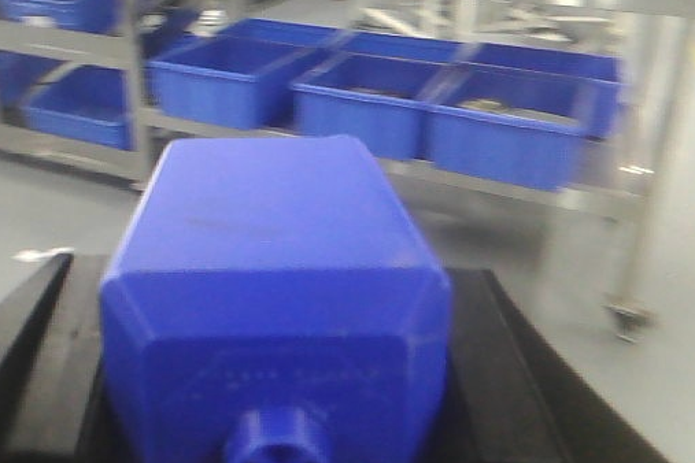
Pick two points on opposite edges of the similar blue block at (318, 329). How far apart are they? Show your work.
Real size ≈ 4.3 cm
Edge pixels: (102, 329), (448, 329)
Size in pixels = 448 − 102 = 346 px
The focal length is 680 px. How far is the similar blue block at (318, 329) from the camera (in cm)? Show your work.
Distance from the camera = focal length × real size ÷ size in pixels = 680 × 4.3 ÷ 346 = 8.5 cm
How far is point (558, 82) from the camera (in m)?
1.830
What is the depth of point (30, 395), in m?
0.086
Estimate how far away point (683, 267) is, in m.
2.079
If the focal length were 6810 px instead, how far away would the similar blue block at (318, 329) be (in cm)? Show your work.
Distance from the camera = focal length × real size ÷ size in pixels = 6810 × 4.3 ÷ 346 = 84.6 cm
